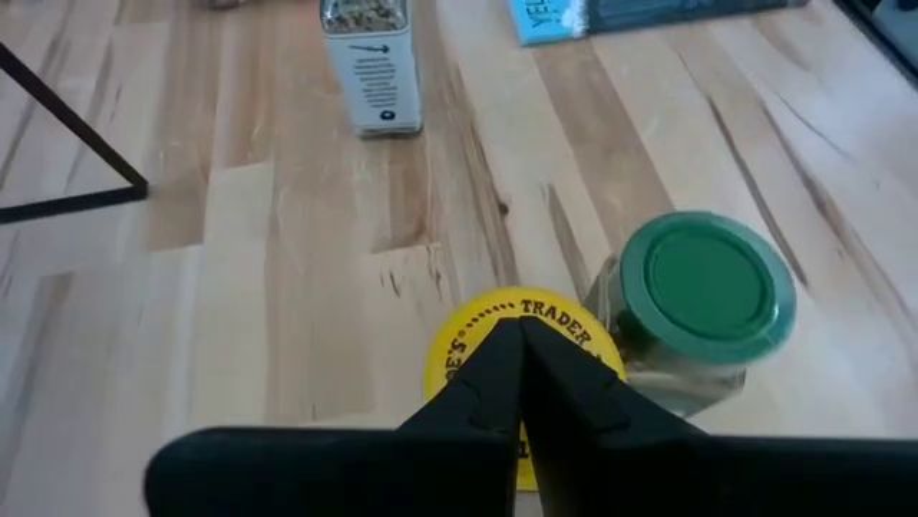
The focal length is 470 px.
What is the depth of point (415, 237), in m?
0.259
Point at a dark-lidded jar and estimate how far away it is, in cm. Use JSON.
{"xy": [365, 23], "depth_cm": 22.3}
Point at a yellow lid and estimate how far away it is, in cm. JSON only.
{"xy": [511, 302], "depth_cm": 12.0}
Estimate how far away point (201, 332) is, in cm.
23.6
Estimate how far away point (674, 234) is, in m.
0.131
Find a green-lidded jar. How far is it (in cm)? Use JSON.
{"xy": [693, 302], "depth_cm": 12.1}
